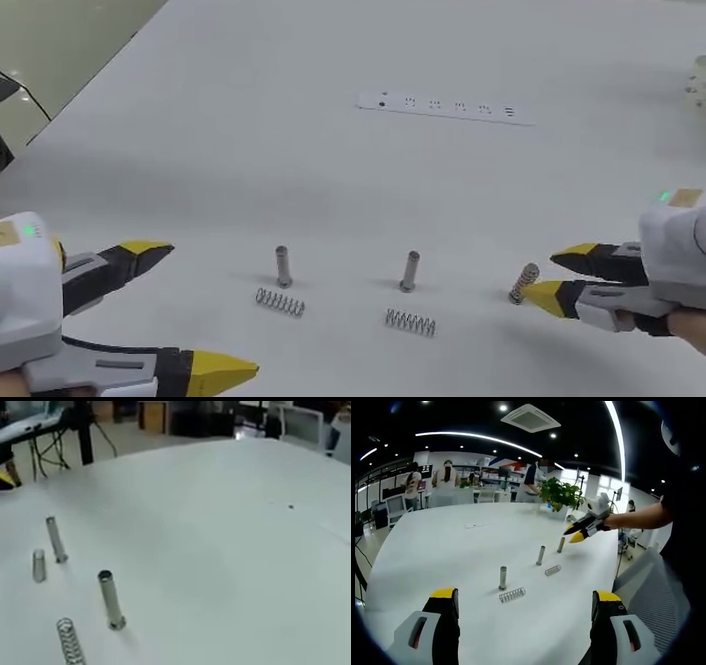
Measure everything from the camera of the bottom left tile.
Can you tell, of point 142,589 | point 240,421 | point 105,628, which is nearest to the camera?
point 105,628

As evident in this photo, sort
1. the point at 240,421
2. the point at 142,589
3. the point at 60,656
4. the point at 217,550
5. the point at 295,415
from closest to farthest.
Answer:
1. the point at 60,656
2. the point at 142,589
3. the point at 217,550
4. the point at 295,415
5. the point at 240,421

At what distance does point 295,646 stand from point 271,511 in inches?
10.68

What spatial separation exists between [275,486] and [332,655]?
16.57 inches

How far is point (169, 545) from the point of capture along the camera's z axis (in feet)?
1.106

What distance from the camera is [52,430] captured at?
542 mm

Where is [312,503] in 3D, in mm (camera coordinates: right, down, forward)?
(263, -67, 474)

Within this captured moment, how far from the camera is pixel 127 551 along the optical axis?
1.073 feet

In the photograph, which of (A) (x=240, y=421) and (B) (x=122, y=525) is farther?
(A) (x=240, y=421)

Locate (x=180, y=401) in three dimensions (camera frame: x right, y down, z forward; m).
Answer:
(0.047, -2.677, 4.962)

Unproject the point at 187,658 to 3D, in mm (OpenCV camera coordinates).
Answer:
(9, 98, 195)

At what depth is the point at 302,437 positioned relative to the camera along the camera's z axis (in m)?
2.255

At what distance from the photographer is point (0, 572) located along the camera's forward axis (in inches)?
11.88

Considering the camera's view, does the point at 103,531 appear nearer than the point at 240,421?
Yes

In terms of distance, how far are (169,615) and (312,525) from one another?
11.44 inches

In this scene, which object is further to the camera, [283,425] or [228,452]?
[283,425]

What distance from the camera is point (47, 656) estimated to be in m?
0.194

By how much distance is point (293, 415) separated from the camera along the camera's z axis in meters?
2.215

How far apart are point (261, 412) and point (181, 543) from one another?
5896 millimetres

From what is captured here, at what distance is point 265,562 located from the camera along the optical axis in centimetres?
30.6

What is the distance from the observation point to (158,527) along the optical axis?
0.377 meters

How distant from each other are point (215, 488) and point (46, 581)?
1.149 feet

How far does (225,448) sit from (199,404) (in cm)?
478.7
